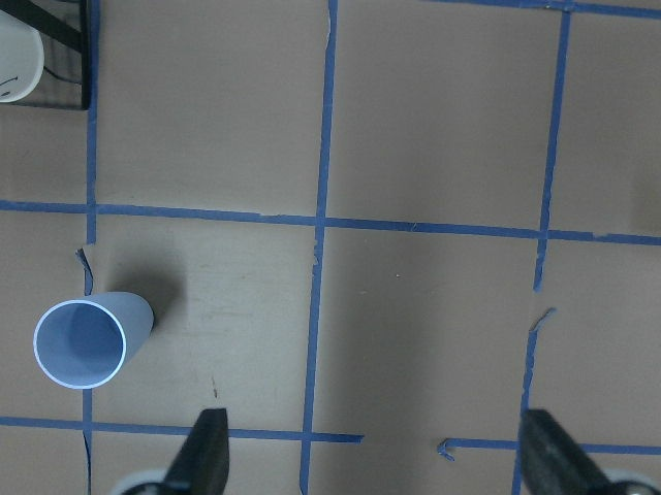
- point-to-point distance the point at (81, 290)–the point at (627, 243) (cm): 58.8
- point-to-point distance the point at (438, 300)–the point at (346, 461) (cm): 20.6
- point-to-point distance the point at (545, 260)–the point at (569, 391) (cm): 15.0
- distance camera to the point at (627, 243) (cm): 51.7
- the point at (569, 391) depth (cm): 53.1
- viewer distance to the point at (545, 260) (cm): 51.7
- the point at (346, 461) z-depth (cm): 53.1
